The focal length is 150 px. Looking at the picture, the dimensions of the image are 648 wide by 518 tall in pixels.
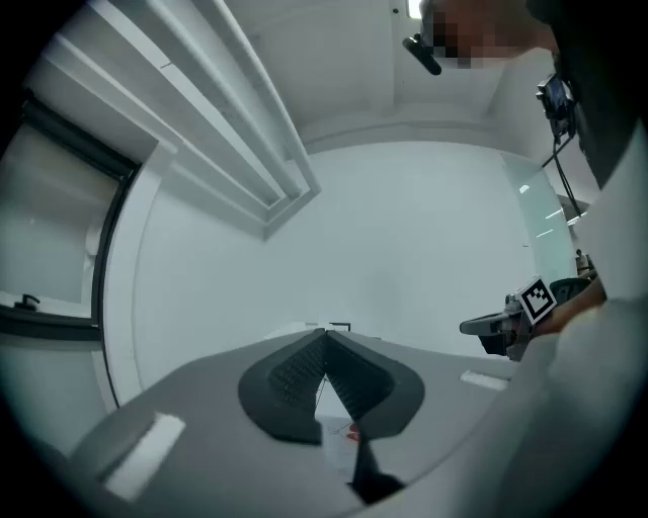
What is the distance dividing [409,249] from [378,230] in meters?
0.276

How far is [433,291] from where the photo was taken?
0.922 metres

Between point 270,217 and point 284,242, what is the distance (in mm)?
339

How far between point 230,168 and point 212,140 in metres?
0.273

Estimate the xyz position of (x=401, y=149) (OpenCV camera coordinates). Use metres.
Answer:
(0.760, -1.062, 1.227)

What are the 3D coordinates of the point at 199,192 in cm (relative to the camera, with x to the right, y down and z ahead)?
(-76.5, -39.6, 74.8)

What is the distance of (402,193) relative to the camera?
1.134 m

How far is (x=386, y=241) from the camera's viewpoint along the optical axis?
1.095 m

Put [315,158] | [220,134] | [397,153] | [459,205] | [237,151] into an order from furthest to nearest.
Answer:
[315,158] → [397,153] → [459,205] → [237,151] → [220,134]

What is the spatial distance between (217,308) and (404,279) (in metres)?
1.272

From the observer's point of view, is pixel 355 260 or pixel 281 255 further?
pixel 281 255

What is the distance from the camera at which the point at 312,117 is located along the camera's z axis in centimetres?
174.2

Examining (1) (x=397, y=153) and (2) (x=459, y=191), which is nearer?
(2) (x=459, y=191)

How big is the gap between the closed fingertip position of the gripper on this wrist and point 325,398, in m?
1.019

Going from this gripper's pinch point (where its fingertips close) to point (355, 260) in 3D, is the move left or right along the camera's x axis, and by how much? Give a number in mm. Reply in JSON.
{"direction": "right", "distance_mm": 230}

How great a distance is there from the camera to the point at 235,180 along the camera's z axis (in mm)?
1044

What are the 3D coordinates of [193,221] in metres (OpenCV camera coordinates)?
(-0.758, -0.209, 0.720)

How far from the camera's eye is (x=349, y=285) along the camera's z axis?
1099 mm

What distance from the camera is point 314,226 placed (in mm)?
1290

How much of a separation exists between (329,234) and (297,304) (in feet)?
2.040

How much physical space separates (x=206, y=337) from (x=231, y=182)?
109.0 centimetres

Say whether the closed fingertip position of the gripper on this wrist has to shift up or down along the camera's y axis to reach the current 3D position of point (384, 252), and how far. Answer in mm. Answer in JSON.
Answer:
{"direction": "up", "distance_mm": 86}

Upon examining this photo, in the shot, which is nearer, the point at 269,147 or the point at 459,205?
the point at 269,147

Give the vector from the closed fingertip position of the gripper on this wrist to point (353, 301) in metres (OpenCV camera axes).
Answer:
(0.206, 0.273, 0.955)

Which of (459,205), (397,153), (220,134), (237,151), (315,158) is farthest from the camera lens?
(315,158)

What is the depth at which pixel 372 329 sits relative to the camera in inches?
38.89

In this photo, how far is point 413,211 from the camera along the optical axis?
1078 mm
